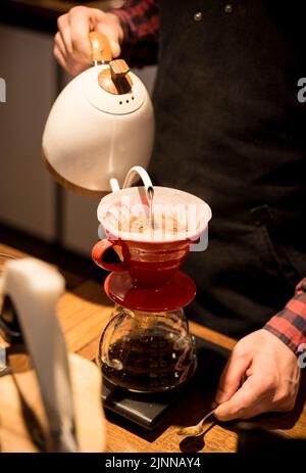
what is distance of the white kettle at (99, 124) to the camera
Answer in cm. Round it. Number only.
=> 114
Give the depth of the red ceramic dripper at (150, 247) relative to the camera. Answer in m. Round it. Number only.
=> 1.03
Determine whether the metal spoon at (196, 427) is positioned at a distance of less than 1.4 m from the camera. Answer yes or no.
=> Yes
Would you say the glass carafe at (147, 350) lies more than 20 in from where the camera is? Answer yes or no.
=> Yes
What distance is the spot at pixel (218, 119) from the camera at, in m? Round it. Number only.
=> 1.44
